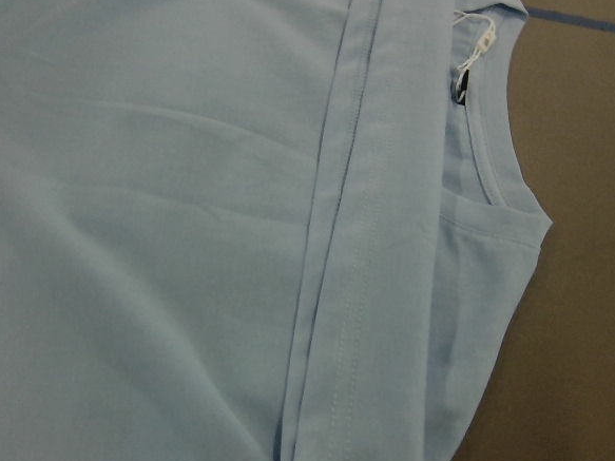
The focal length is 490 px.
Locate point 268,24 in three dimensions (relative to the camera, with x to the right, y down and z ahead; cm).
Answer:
(-2.4, -12.9, 30.7)

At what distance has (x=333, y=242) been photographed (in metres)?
0.231

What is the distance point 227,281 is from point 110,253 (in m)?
0.056

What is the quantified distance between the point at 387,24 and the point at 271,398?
23.9cm

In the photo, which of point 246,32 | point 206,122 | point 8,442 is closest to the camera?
point 8,442

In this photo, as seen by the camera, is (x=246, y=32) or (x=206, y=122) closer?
(x=206, y=122)

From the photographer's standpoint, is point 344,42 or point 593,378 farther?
point 344,42

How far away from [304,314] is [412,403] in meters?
0.058

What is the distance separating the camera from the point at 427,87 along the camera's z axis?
286 millimetres

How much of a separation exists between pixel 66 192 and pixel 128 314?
75 millimetres

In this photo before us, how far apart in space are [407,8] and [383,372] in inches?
9.49

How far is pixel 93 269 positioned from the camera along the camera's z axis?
219 millimetres

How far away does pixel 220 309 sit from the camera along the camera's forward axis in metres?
0.213

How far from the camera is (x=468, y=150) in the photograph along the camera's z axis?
0.877 feet

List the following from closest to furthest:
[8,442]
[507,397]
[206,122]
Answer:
[8,442], [507,397], [206,122]

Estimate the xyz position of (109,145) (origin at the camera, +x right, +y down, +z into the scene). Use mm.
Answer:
(-104, -45, 254)

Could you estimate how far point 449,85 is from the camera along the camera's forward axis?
11.42 inches

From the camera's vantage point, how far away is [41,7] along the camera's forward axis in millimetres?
302

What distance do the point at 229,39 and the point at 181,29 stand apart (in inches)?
1.20

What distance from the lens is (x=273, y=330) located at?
21.1 cm

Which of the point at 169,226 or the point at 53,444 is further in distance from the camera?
the point at 169,226

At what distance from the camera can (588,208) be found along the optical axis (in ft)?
0.837

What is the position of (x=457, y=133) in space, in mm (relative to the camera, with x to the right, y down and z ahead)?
(83, -54, 273)
